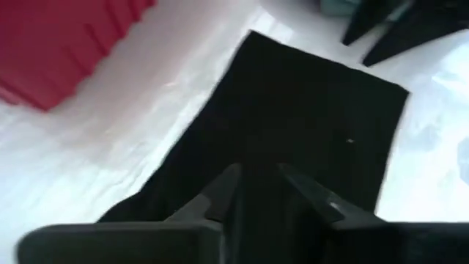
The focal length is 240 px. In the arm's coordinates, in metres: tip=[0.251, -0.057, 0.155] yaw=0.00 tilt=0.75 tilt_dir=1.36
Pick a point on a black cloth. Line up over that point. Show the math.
Black cloth: at (298, 111)
Spot straight below the gripper: (219, 206)
Offset right in the picture: about 0.094 m
Offset up in the picture: about 0.112 m
Picture right, in the arm's axes = (cos(yaw), sin(yaw)) = (cos(0.00), sin(0.00)) = (1.000, 0.000)
Picture up, in the arm's axes = (-sin(yaw), cos(yaw)) = (0.000, 1.000)
Move = offset right * picture right + offset up * picture up = 0.094 * (1.000, 0.000) + 0.112 * (0.000, 1.000) = (0.094, 0.112) m
Target = tip + move = (0.251, -0.057) + (0.094, 0.112) = (0.345, 0.055) m
Distance to move = sqrt(0.094^2 + 0.112^2) = 0.146 m
Lined up already (within 0.02 m)? 0.146 >= 0.02, so no
